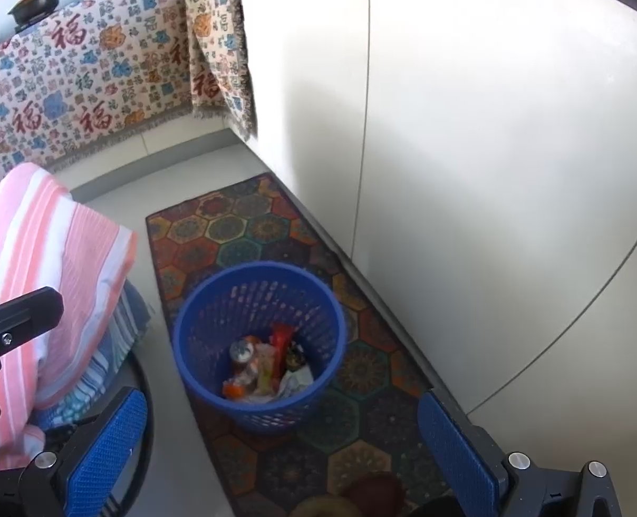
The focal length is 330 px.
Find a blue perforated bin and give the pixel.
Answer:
(199,371)

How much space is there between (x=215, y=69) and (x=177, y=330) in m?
0.816

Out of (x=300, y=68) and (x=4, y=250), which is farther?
(x=300, y=68)

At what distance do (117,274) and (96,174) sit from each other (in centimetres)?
92.4

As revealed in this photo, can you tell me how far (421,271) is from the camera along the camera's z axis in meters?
0.484

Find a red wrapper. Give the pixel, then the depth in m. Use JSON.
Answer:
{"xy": [283, 339], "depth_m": 0.596}

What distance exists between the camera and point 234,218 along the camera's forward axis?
0.973 metres

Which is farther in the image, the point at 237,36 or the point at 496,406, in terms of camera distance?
the point at 237,36

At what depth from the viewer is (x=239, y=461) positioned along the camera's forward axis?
507mm

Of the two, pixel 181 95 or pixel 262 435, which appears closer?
pixel 262 435

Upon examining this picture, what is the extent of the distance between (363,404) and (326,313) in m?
0.248

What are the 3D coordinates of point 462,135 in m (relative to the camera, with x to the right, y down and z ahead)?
(0.161, -0.139, 0.318)

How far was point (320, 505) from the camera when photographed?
38.3 cm

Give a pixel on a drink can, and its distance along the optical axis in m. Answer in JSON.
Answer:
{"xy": [242, 352], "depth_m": 0.583}

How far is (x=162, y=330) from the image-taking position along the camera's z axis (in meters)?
0.698

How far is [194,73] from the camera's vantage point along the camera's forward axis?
91.8cm

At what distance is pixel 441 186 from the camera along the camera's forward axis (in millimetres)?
383

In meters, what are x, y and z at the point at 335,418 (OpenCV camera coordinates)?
(0.039, 0.306, 0.575)

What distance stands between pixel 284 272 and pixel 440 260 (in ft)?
0.754

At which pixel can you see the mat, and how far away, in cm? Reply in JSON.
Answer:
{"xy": [241, 223], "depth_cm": 96.0}

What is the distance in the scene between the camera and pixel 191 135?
1.151m
